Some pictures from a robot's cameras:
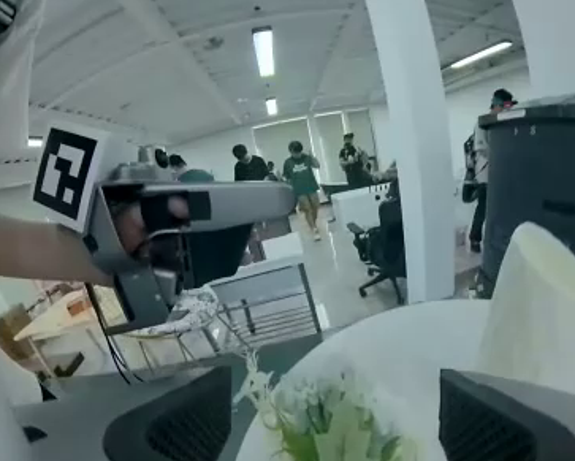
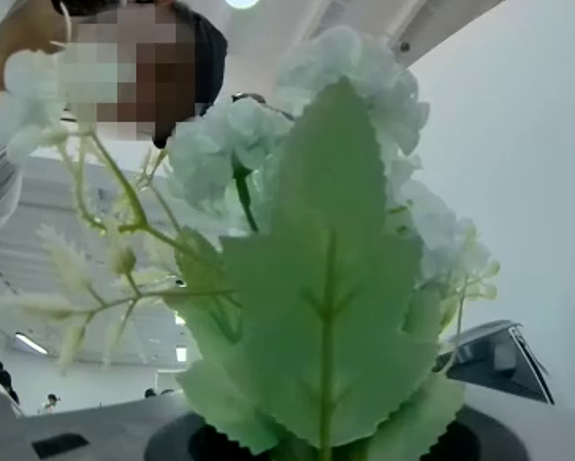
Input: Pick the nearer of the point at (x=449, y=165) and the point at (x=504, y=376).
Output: The point at (x=504, y=376)
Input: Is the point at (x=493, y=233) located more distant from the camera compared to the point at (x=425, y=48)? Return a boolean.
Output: False
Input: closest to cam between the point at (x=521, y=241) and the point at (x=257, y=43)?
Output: The point at (x=521, y=241)
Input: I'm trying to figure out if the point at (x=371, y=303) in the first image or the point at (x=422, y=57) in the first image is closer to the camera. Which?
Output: The point at (x=422, y=57) in the first image
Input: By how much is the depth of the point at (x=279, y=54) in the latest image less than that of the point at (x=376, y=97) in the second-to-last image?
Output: 0.771 meters
